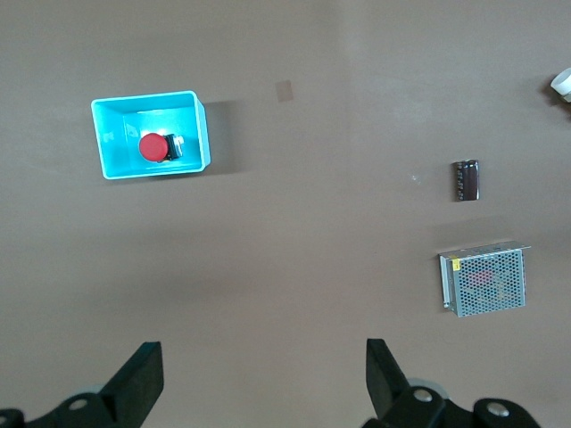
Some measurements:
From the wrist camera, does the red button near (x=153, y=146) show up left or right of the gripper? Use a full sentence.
The red button near (x=153, y=146) is positioned to the gripper's left.
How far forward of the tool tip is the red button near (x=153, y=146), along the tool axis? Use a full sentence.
Depth-wise, along the approach, the red button near (x=153, y=146) lies in front of the fingers by 31.5 cm.
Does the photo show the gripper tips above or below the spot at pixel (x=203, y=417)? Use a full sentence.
The gripper tips appear above the spot at pixel (x=203, y=417) in the photo.
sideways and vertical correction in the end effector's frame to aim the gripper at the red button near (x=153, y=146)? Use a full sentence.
It's 17.2 cm to the left and 13.2 cm up in the gripper's frame.
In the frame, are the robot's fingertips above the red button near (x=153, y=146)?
No.
